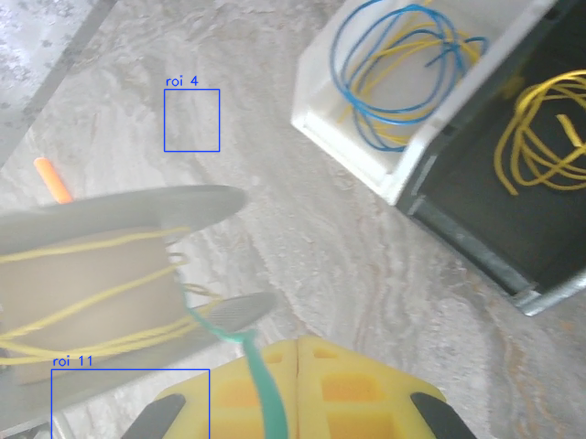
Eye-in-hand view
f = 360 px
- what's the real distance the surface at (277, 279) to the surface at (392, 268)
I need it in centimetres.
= 10.8
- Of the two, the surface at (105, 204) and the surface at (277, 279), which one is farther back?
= surface at (277, 279)
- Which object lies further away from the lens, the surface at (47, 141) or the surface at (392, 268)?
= surface at (47, 141)
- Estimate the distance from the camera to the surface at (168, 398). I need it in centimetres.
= 6.3
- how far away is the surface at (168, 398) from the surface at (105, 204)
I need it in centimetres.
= 10.2
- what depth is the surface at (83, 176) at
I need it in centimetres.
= 47.0
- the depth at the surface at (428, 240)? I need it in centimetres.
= 29.8
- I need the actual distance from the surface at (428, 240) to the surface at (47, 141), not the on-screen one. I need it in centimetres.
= 53.0
